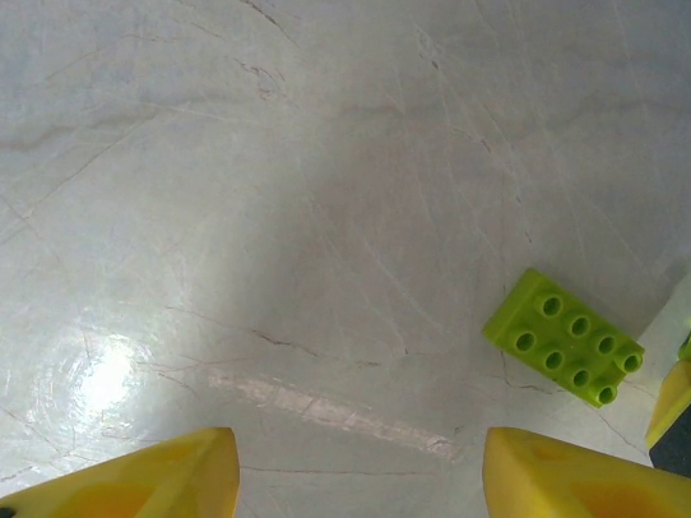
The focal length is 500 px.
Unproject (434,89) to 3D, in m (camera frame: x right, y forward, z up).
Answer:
(0.029, 0.162, 0.055)

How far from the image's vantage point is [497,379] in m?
0.200

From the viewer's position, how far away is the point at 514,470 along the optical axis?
75 millimetres

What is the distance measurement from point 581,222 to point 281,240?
113 mm

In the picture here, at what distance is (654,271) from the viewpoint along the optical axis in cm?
20.0

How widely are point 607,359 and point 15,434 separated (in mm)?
217

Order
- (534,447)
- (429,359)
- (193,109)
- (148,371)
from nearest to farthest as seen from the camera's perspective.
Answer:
(534,447), (193,109), (148,371), (429,359)

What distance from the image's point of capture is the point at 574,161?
17.9cm

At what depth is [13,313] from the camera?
0.156m

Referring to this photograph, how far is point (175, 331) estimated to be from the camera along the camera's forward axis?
168 mm

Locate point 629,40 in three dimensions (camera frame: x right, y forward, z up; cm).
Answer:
(9.8, 17.0, 7.6)

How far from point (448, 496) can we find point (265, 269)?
12.9 cm

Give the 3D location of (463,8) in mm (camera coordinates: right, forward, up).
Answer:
(37, 157, 79)

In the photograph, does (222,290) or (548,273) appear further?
(548,273)

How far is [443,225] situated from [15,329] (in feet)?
0.469

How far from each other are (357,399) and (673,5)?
0.179 meters

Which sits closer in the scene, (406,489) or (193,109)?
(193,109)

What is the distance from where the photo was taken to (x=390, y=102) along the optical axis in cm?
16.1

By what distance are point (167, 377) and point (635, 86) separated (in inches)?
7.62

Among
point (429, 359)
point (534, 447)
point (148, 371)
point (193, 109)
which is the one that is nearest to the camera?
point (534, 447)

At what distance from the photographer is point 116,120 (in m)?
0.147

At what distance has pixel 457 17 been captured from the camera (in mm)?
157
